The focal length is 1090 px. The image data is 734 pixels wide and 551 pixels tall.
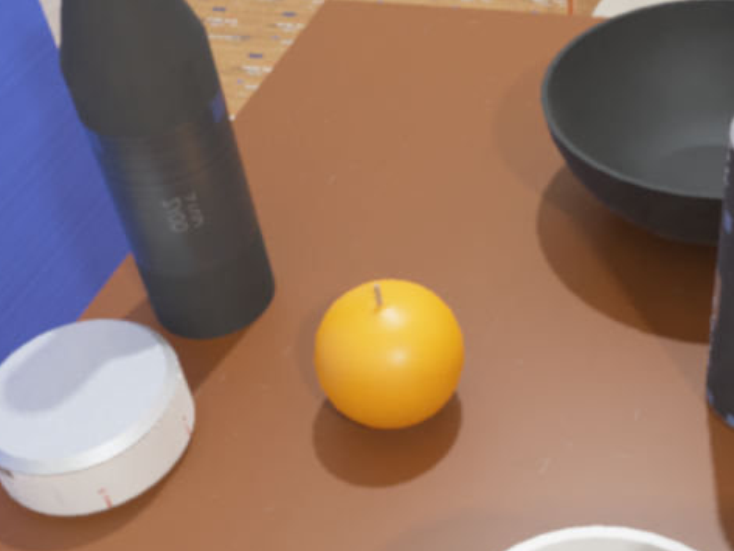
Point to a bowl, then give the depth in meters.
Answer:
[689,93], 0.572 meters

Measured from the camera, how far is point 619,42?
56.3 centimetres

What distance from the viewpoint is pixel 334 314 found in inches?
17.24

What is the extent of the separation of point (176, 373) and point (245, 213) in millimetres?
80

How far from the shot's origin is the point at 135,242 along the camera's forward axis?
484 mm

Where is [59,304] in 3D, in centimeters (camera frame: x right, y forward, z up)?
(-26.0, 93.8, -2.5)

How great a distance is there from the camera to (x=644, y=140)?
1.858 feet

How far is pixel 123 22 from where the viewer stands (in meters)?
0.414

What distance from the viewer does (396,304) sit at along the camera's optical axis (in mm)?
430

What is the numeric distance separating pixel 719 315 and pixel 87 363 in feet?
0.841

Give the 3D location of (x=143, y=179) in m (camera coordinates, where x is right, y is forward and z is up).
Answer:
(-0.091, 0.452, 0.039)

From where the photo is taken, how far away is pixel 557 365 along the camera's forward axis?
46.9 centimetres

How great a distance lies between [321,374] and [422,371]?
0.043 metres

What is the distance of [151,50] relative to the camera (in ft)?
1.379

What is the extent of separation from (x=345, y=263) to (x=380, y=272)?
0.80 inches
